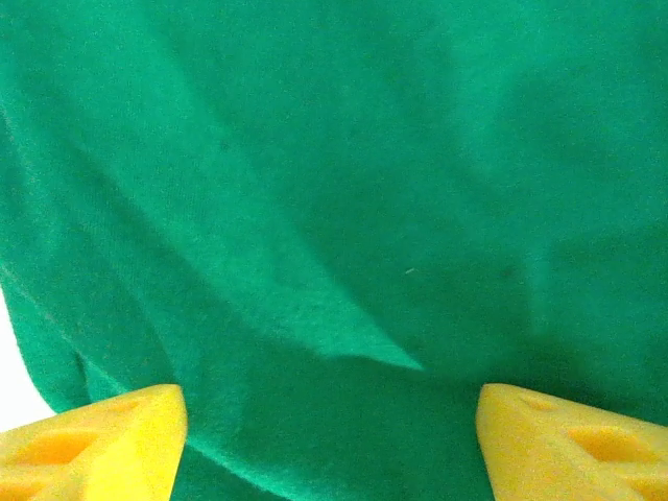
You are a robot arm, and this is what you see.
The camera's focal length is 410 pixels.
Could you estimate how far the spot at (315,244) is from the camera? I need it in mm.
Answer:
I'd say 91mm.
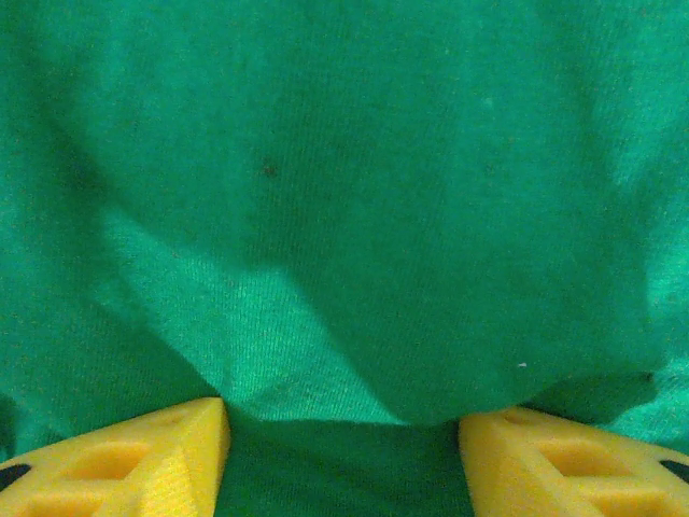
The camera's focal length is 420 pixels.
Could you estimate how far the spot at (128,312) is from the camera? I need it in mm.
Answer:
I'd say 86mm.
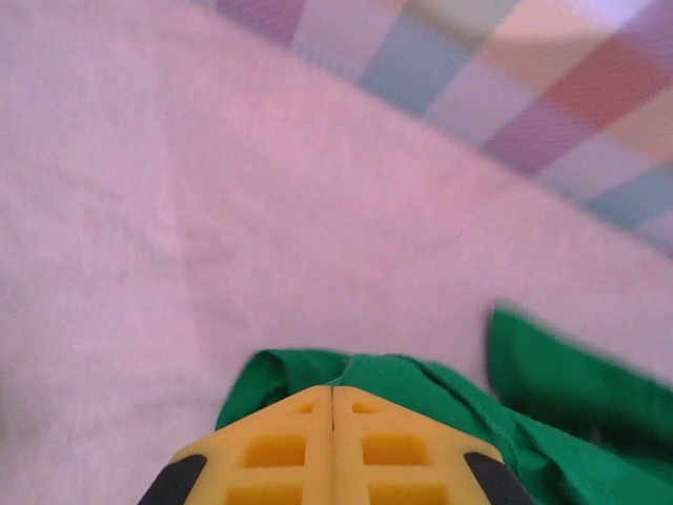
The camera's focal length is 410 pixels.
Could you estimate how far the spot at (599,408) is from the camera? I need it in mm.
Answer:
I'd say 360mm.
